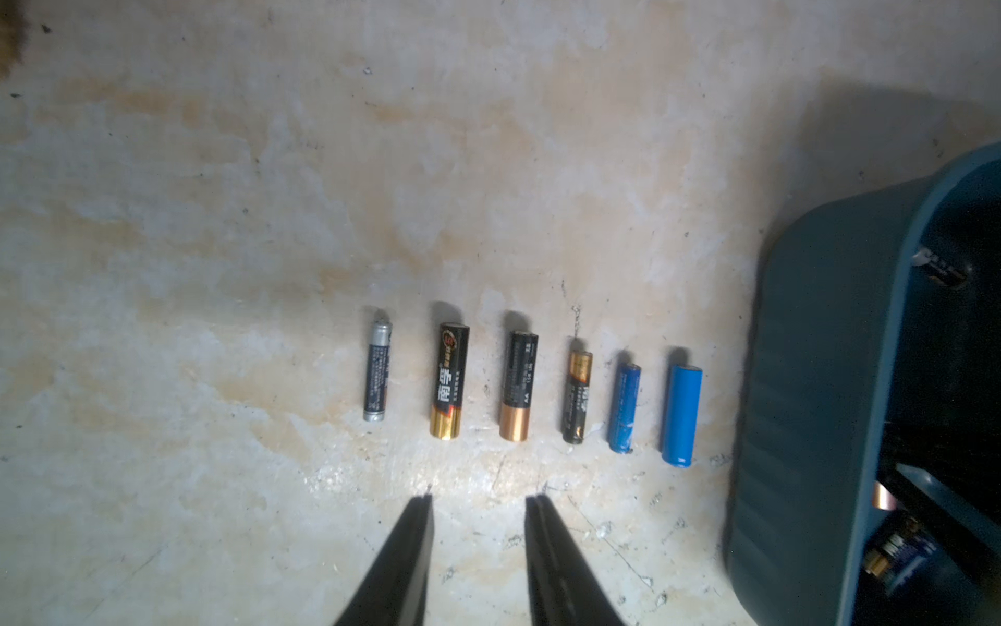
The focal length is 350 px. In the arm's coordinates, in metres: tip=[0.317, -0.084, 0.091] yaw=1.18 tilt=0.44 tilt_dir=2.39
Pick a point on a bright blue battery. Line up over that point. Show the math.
Bright blue battery: at (686, 376)
Spot straight below the gripper: (464, 414)
Gap right in the picture ≈ 0.111 m
Gap up in the picture ≈ 0.015 m
Picture right, in the arm's axes = (cos(yaw), sin(yaw)) = (cos(1.18), sin(1.18)) = (0.381, 0.925)
Picture up, in the arm's axes = (-sin(yaw), cos(yaw)) = (-0.925, 0.381)
Move = gap right × picture right + gap up × picture up = 0.111 × (0.381, 0.925) + 0.015 × (-0.925, 0.381) = (0.028, 0.108) m
Goal = tip + move = (0.317, -0.084) + (0.028, 0.108) = (0.345, 0.024) m
Length of the move = √(0.028² + 0.108²) = 0.112 m
Lined up to begin with (within 0.02 m)? 0.112 ≥ 0.02, so no
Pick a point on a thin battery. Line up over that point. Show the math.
Thin battery: at (377, 376)
Spot straight below the gripper: (464, 414)
Gap right in the picture ≈ -0.040 m
Gap up in the picture ≈ 0.021 m
Picture right, in the arm's axes = (cos(yaw), sin(yaw)) = (cos(1.18), sin(1.18)) = (0.381, 0.925)
Picture up, in the arm's axes = (-sin(yaw), cos(yaw)) = (-0.925, 0.381)
Move = gap right × picture right + gap up × picture up = -0.040 × (0.381, 0.925) + 0.021 × (-0.925, 0.381) = (-0.035, -0.029) m
Goal = tip + move = (0.317, -0.084) + (-0.035, -0.029) = (0.282, -0.113) m
Length of the move = √((-0.035)² + (-0.029)²) = 0.045 m
Lined up to begin with (within 0.02 m)? 0.045 ≥ 0.02, so no
